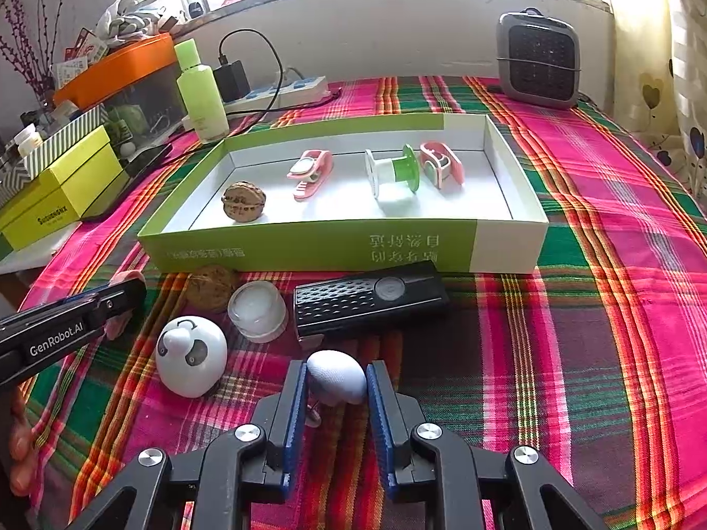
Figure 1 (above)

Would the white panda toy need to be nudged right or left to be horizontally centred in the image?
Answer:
right
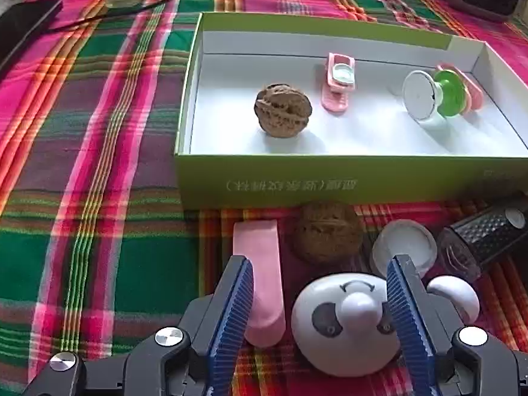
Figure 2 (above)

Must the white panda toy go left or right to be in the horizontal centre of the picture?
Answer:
left
